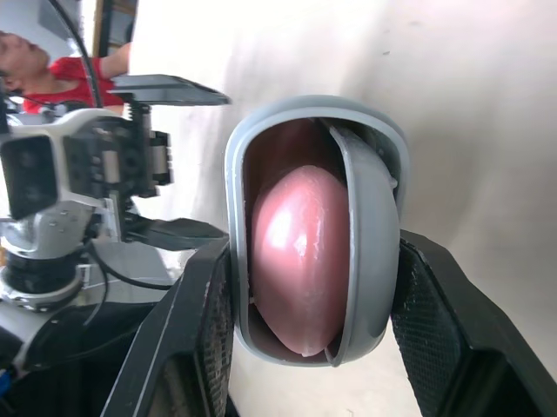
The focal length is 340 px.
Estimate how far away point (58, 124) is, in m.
0.19
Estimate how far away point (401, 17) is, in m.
0.17
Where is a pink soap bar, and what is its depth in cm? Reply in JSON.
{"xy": [300, 253], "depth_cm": 6.6}
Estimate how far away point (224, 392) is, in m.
0.07
